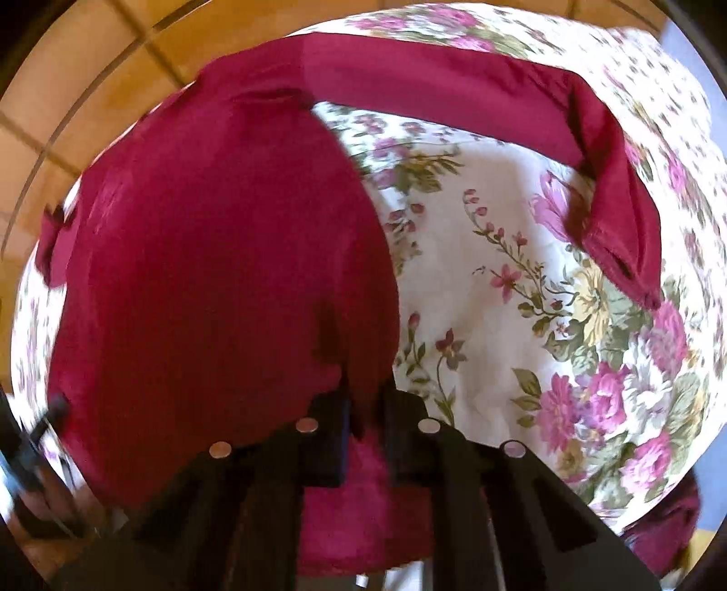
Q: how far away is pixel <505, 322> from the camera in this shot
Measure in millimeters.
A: 133 millimeters
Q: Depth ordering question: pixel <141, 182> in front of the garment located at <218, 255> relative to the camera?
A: No
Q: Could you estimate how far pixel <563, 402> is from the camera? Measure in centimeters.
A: 11.8 centimeters
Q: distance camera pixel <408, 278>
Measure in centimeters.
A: 14.8 centimeters
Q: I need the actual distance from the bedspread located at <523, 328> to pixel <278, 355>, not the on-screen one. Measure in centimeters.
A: 12.5 centimeters
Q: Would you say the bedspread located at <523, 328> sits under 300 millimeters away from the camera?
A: Yes
